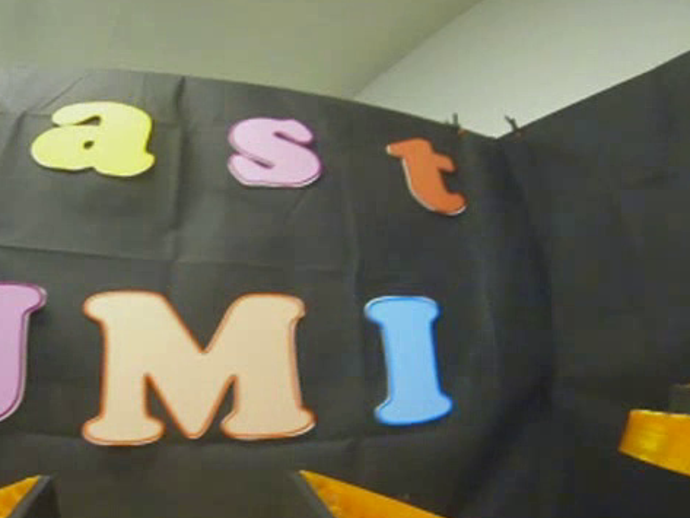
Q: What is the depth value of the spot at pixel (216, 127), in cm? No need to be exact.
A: Close to 92 centimetres.
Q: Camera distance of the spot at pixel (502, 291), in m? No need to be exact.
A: About 0.93 metres.
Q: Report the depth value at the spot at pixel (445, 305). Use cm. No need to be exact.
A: The spot at pixel (445, 305) sits about 90 centimetres away.
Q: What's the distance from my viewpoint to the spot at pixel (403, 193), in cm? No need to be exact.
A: The spot at pixel (403, 193) sits about 100 centimetres away.
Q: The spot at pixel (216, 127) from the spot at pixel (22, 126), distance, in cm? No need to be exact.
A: I'd say 41 centimetres.
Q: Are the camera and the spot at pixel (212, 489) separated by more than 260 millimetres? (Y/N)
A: Y.
